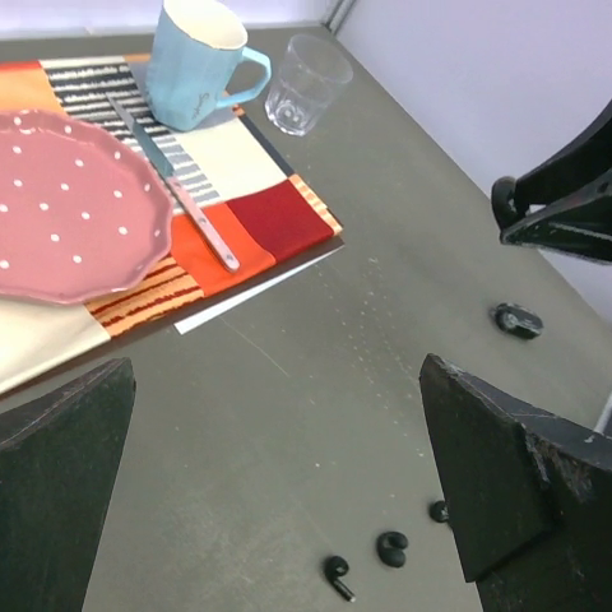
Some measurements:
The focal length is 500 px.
(1) Right or left: which way to slide the gripper toward the mug?
Solution: Left
(2) What is the remaining forward travel for the fingers to reach the mug?
Solution: 380 millimeters
